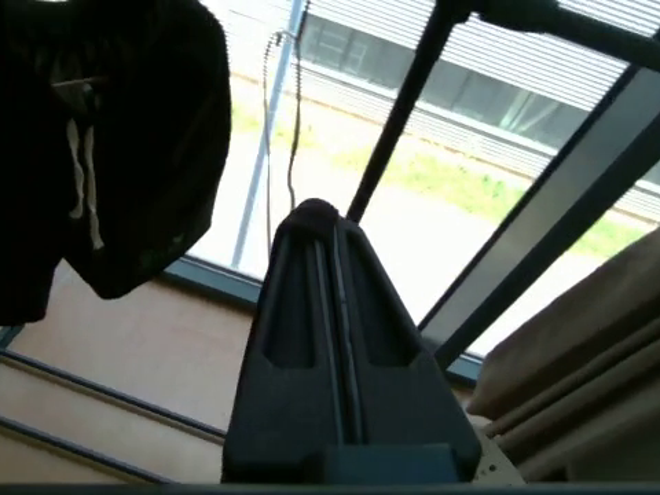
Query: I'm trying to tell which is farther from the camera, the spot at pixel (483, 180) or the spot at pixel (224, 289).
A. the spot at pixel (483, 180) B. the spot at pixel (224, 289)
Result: B
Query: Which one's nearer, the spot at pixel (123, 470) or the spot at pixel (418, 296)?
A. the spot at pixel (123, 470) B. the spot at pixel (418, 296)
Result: A
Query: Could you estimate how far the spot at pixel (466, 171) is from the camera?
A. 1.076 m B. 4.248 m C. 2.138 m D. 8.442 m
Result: A
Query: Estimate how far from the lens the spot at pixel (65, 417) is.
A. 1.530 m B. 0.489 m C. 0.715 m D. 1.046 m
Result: D
